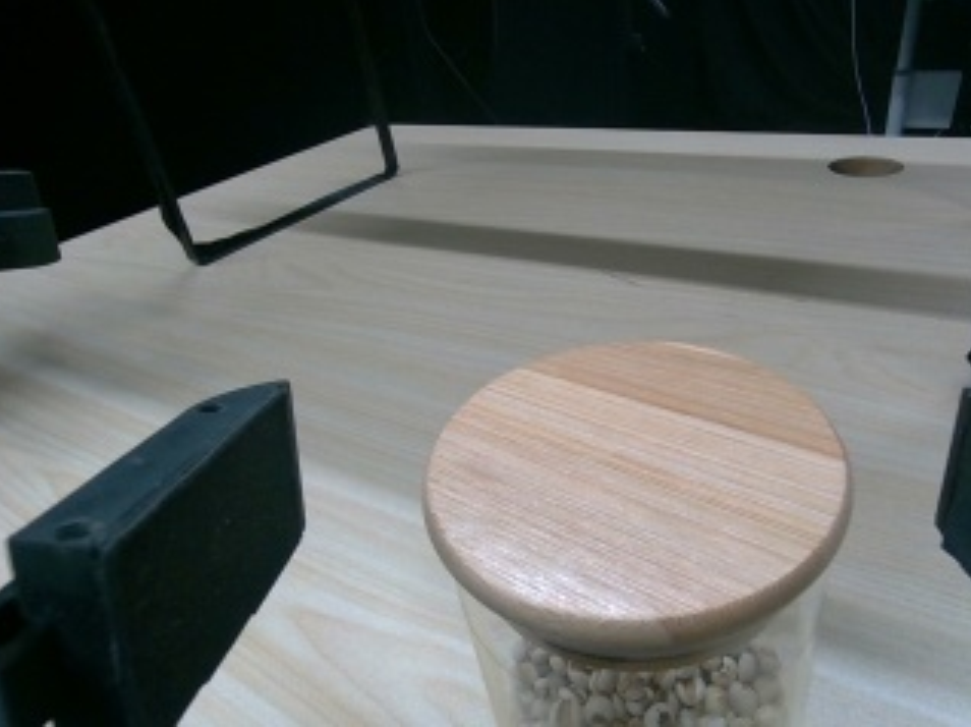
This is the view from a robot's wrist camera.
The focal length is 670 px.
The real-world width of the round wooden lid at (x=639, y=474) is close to 6 centimetres.
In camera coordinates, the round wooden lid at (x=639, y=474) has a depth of 10 centimetres.
